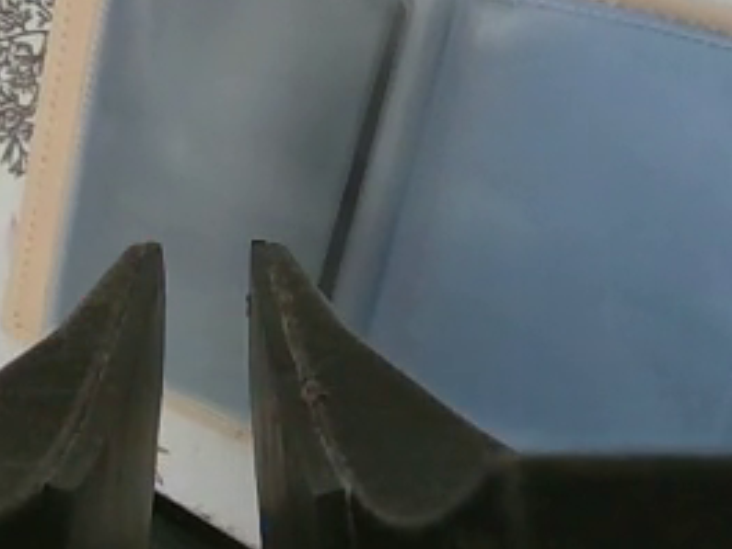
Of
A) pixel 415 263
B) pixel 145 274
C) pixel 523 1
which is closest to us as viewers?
pixel 145 274

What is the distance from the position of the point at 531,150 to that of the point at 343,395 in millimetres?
92

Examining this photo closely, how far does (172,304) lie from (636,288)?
8.7 cm

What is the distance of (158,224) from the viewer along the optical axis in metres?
0.207

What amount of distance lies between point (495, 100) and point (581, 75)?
0.046ft

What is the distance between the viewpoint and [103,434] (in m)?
0.084

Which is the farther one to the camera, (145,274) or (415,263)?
(415,263)

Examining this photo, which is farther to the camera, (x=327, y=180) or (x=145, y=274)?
(x=327, y=180)

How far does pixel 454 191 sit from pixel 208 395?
0.228ft

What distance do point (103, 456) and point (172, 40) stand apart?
12.4 centimetres

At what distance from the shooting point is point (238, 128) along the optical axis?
194 millimetres

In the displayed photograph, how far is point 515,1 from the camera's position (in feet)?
0.559

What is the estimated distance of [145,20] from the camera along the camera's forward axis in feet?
0.622

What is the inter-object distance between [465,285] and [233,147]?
4.8cm

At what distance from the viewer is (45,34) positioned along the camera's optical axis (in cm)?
21.2

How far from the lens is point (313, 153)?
192 millimetres

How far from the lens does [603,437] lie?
0.189 metres

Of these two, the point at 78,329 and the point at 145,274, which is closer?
the point at 78,329

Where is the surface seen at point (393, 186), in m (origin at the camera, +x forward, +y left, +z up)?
(0.188, -0.004, 0.015)

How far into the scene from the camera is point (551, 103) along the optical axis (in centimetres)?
17.4

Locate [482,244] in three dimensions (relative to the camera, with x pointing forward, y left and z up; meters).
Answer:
(0.185, -0.019, 0.005)

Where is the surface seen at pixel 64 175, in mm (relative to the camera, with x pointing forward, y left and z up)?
(210, 60, 20)

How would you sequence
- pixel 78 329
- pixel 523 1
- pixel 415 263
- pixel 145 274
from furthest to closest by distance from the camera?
pixel 415 263
pixel 523 1
pixel 145 274
pixel 78 329
